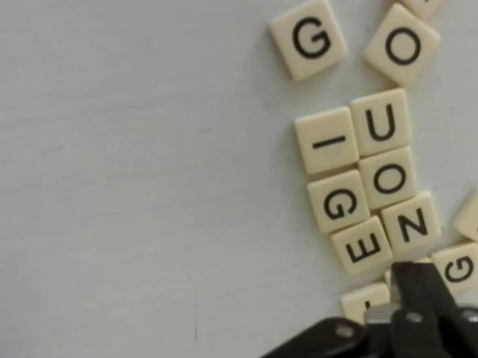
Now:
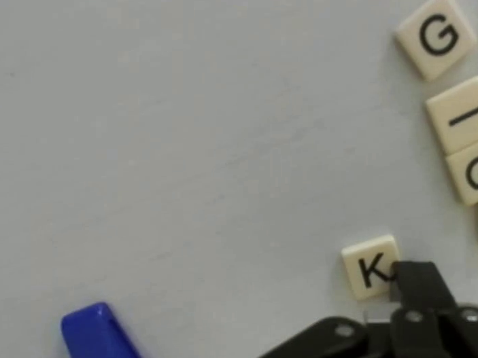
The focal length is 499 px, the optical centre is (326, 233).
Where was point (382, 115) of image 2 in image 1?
[243, 104]
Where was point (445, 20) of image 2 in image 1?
[320, 25]
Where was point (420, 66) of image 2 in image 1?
[289, 64]
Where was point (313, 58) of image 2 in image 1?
[179, 28]
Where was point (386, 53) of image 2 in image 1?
[257, 42]
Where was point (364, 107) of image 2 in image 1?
[226, 91]
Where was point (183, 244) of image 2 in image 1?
[6, 190]
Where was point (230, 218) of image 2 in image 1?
[64, 173]
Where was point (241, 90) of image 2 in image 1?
[94, 41]
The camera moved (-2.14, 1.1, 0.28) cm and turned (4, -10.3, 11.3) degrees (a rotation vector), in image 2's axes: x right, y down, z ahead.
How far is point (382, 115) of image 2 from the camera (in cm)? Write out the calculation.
In image 1: (243, 104)
Lens distortion: small
Without the rotation = (243, 104) rotated by (-4, 10.3, -11.3) degrees = (314, 152)
Disparity in x = 314 - 382 = -68 px
Pixels from centre = 314 - 326 = -12 px
Depth = (focal length * move right - pixels from centre * move ahead) / disparity = (499 * (-2.14) - (-12) * 0.28) / (-68) = (-1067.86 - (-3.36)) / (-68) = -1064.5 / (-68) = 15.7 cm
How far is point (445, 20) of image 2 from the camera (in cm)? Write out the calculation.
In image 1: (320, 25)
Lens distortion: small
Without the rotation = (320, 25) rotated by (-4, 10.3, -11.3) degrees = (372, 60)
Disparity in x = 372 - 445 = -73 px
Pixels from centre = 372 - 326 = 46 px
Depth = (focal length * move right - pixels from centre * move ahead) / disparity = (499 * (-2.14) - 46 * 0.28) / (-73) = (-1067.86 - 12.88) / (-73) = -1080.74 / (-73) = 14.8 cm
